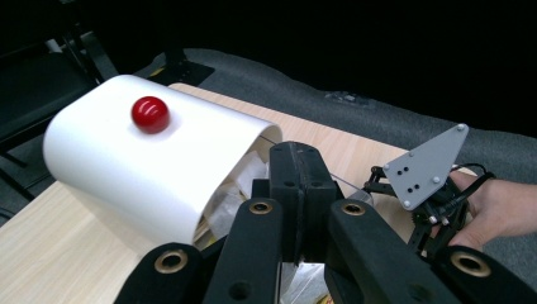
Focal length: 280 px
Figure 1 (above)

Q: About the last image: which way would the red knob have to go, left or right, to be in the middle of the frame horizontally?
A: right
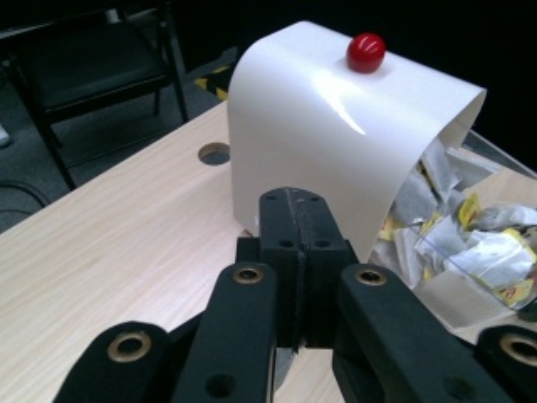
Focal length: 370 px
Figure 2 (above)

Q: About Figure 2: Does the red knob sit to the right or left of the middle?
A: right
